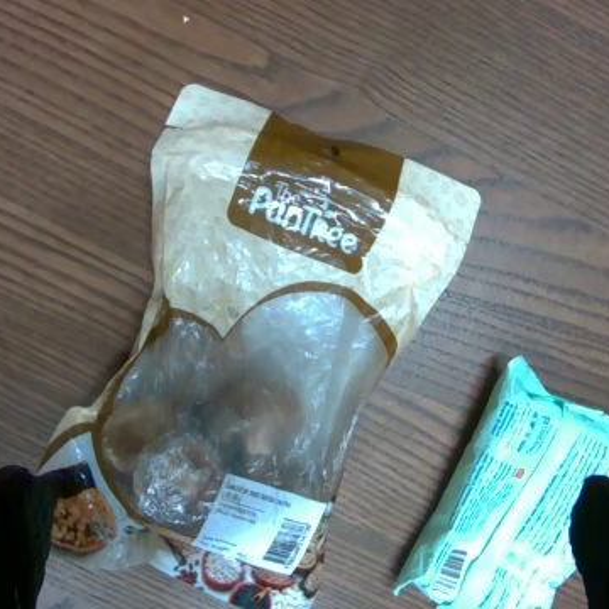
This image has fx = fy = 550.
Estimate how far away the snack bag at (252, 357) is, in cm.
24.8
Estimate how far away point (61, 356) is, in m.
0.26
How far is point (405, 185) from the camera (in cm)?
26.2
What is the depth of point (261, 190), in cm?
24.6
